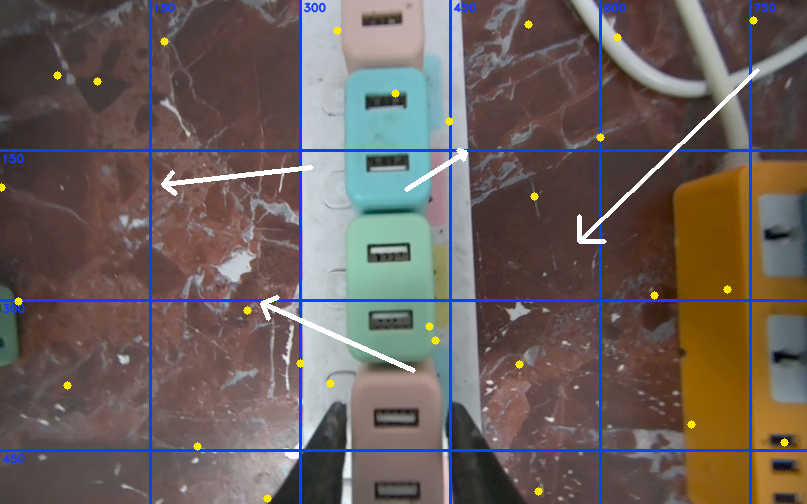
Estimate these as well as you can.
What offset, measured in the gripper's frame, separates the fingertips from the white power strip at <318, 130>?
Should be 3.3cm to the left, 7.5cm up and 8.5cm forward.

